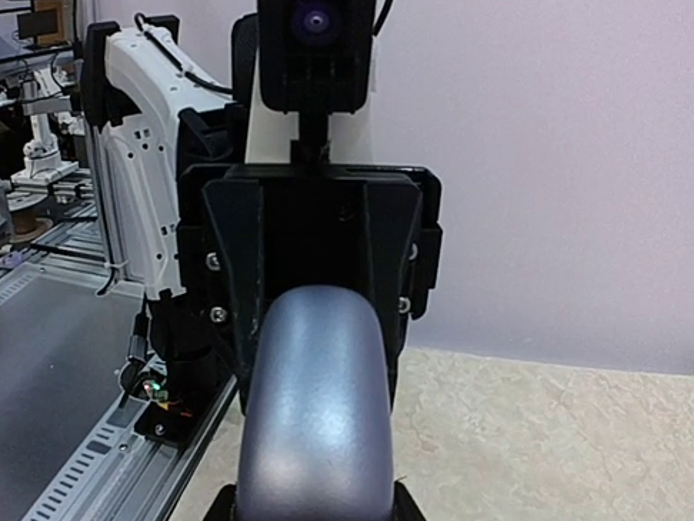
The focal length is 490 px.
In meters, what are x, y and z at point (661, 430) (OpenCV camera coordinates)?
(0.416, 0.220, 0.522)

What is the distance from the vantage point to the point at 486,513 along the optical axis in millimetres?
433

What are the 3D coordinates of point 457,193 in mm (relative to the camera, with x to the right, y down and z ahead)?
(143, -86, 613)

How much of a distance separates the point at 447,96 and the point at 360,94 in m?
0.440

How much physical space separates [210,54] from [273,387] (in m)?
0.610

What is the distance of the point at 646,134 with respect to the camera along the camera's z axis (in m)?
0.529

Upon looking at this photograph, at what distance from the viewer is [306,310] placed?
0.305ft

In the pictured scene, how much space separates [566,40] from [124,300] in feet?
2.412

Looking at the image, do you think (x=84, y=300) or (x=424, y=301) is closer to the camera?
(x=424, y=301)

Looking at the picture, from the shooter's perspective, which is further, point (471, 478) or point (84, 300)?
point (84, 300)

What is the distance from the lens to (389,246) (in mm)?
143

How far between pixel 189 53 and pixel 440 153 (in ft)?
1.172

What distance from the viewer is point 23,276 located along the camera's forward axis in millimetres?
771

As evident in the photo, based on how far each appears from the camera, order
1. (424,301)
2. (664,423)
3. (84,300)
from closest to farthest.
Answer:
(424,301)
(664,423)
(84,300)

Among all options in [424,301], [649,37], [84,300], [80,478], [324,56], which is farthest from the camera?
[84,300]

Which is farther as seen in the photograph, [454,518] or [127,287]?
[127,287]

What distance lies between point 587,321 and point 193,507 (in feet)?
1.900

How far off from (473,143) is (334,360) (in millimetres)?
548

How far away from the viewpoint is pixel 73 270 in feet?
2.621

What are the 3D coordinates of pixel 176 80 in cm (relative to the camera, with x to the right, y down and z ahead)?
(-13.3, -14.2, 35.0)

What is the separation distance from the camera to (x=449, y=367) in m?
0.638

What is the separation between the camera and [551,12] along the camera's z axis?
0.486 metres

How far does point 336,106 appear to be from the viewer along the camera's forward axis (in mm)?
164
